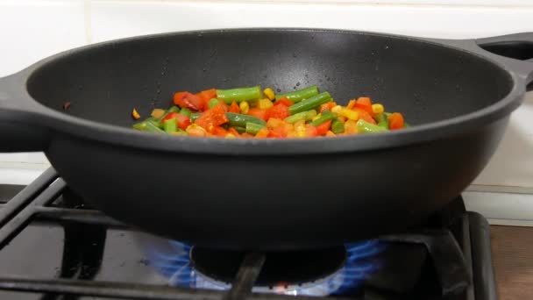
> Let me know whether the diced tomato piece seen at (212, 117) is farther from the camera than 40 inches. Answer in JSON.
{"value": false}
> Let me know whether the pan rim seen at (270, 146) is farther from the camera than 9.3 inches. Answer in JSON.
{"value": true}
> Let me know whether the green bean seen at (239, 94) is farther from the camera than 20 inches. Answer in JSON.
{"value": true}
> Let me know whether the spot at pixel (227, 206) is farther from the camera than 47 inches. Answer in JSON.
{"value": false}
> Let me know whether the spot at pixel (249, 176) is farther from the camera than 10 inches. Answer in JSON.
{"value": true}
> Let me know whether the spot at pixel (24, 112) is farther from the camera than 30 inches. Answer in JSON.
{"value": false}
